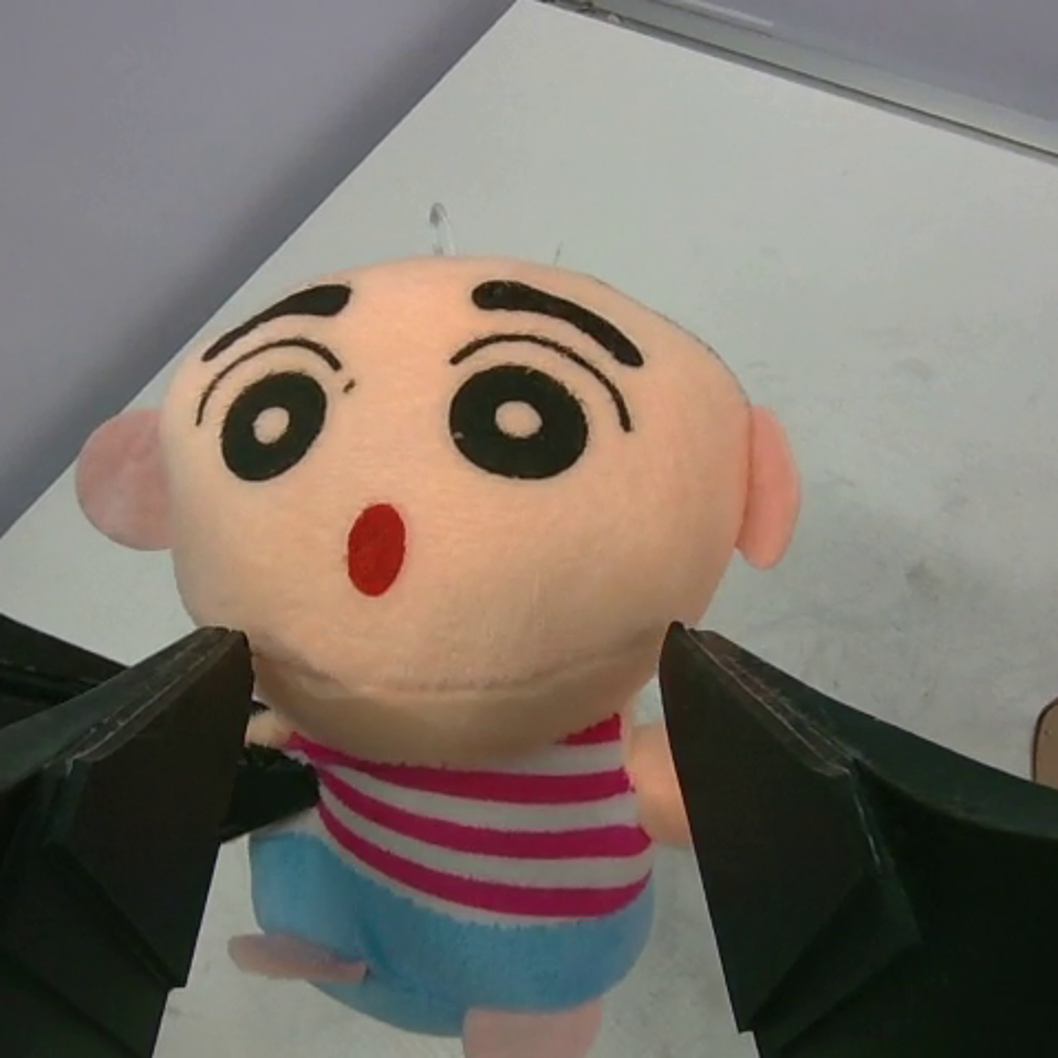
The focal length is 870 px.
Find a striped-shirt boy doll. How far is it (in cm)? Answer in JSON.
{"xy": [452, 479], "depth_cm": 13.9}
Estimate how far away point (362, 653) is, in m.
0.14
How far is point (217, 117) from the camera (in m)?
0.58
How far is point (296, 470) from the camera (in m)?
0.15
